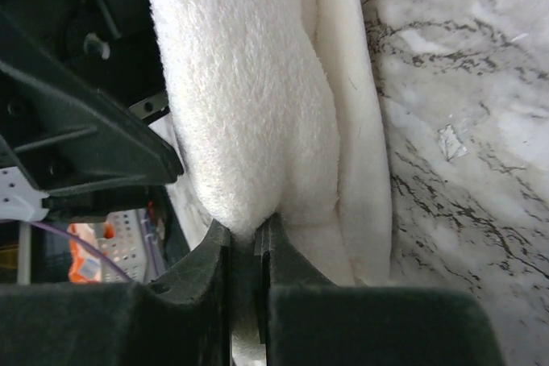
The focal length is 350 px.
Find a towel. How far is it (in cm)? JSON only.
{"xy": [263, 39], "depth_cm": 11.5}
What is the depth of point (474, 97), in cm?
10.7
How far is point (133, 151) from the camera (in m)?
0.126
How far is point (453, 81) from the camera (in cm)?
11.3
